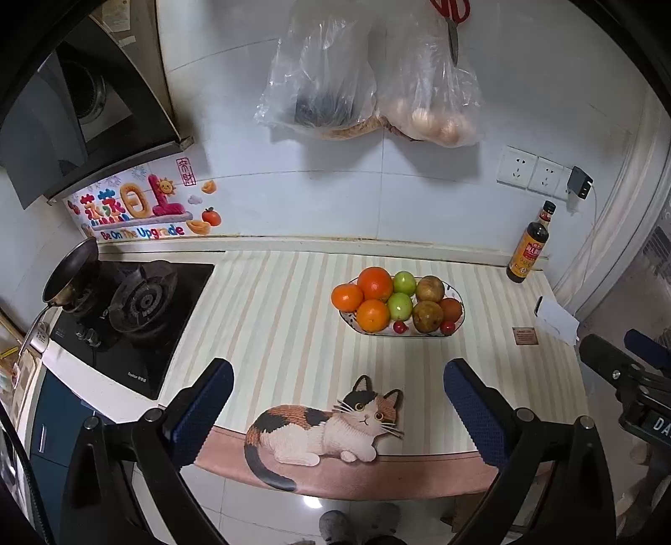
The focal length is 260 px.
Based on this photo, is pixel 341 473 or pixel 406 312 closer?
pixel 341 473

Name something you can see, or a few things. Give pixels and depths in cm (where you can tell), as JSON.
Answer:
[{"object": "hanging scissors", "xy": [452, 16]}, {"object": "oval plate", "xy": [461, 312], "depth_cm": 48.7}]

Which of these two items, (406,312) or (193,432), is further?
(406,312)

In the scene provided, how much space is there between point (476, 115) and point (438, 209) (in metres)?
0.270

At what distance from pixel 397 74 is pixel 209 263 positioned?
0.640m

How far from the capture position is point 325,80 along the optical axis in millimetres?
273

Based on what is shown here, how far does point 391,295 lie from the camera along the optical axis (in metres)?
0.514

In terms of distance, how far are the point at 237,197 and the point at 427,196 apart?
44.5 cm

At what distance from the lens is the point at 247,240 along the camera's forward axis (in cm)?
66.5

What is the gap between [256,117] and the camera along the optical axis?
0.301 metres

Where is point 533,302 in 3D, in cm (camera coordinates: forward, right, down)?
(54.0, 52.2, 4.8)

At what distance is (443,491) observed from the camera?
0.985 ft

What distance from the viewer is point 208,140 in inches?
17.69

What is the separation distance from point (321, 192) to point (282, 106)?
0.863ft

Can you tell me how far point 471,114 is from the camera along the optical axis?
291 mm

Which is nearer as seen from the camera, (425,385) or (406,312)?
(425,385)

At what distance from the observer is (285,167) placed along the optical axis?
19.88 inches

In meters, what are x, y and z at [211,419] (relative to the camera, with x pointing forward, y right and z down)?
(0.084, -0.051, 0.054)
